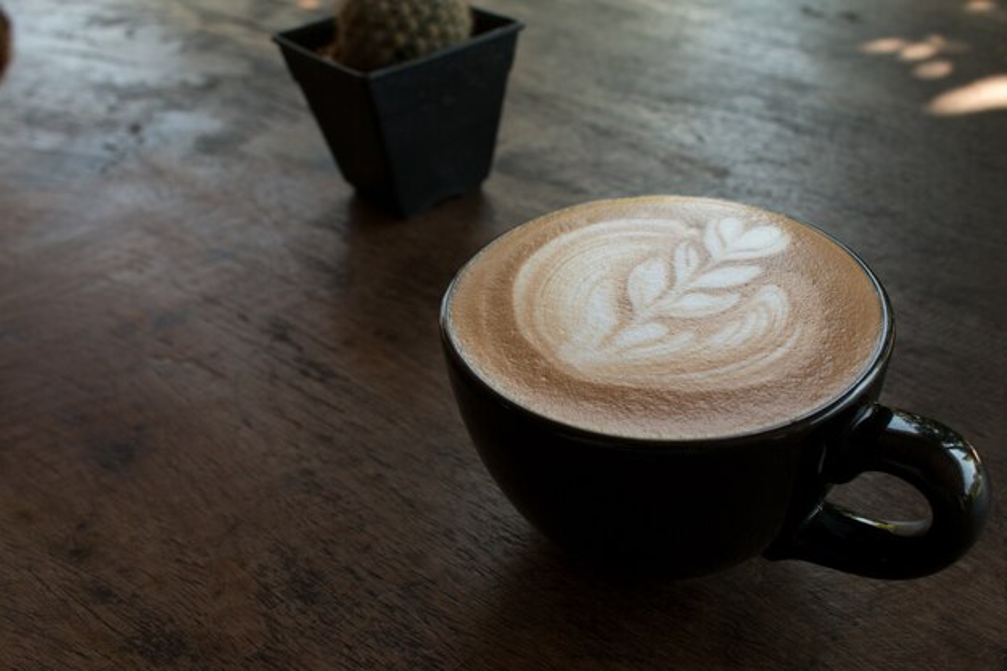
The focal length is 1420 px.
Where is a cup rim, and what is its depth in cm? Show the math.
Location: (689, 443)
Edges: (448, 356), (885, 362)
Size in pixels = sqrt((885 - 448)**2 + (362 - 356)**2) = 437 px
Actual size ~ 9.2 cm
Distance = focal length * actual size / size in pixels = 1420 * 9.2 / 437 = 29.9 cm
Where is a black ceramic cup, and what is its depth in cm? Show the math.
Location: (731, 485)
Edges: (485, 461), (986, 499)
Size in pixels = sqrt((986 - 485)**2 + (499 - 461)**2) = 502 px
Actual size ~ 10.8 cm
Distance = focal length * actual size / size in pixels = 1420 * 10.8 / 502 = 30.5 cm
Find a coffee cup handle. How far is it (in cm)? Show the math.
Location: (917, 469)
Edges: (771, 557), (974, 449)
Size in pixels = sqrt((974 - 771)**2 + (557 - 449)**2) = 230 px
Actual size ~ 4.9 cm
Distance = focal length * actual size / size in pixels = 1420 * 4.9 / 230 = 30.3 cm
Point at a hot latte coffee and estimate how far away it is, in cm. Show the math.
Location: (666, 319)
Edges: (448, 312), (882, 322)
Size in pixels = sqrt((882 - 448)**2 + (322 - 312)**2) = 434 px
Actual size ~ 10.1 cm
Distance = focal length * actual size / size in pixels = 1420 * 10.1 / 434 = 33.0 cm
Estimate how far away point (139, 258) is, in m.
0.500
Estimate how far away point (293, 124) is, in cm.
60.7
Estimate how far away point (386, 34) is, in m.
0.501
